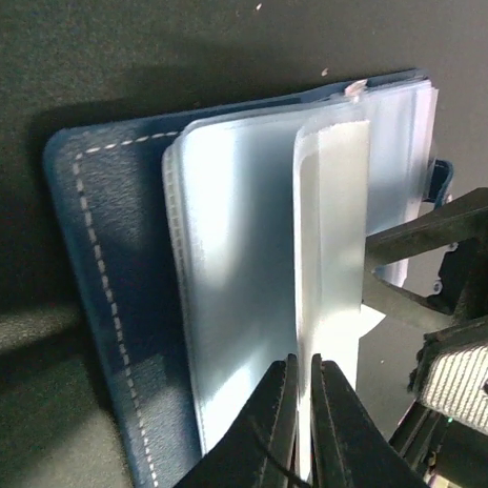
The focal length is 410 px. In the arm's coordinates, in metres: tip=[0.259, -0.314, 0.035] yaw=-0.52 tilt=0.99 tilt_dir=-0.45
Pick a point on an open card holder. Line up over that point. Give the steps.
Open card holder: at (100, 299)
Where the gripper would land: (227, 345)
Gap right in the picture ≈ -0.029 m
Gap up in the picture ≈ 0.027 m
Picture right, in the arm's axes = (cos(yaw), sin(yaw)) = (cos(-0.52), sin(-0.52)) = (0.868, -0.497)
Picture up, in the arm's axes = (-sin(yaw), cos(yaw)) = (0.497, 0.868)
Move = gap right × picture right + gap up × picture up = -0.029 × (0.868, -0.497) + 0.027 × (0.497, 0.868) = (-0.012, 0.038) m
New position = tip + move = (0.259, -0.314) + (-0.012, 0.038) = (0.247, -0.276) m
Length of the move = √((-0.012)² + 0.038²) = 0.040 m
Lined up to begin with (within 0.02 m)? 0.040 ≥ 0.02, so no
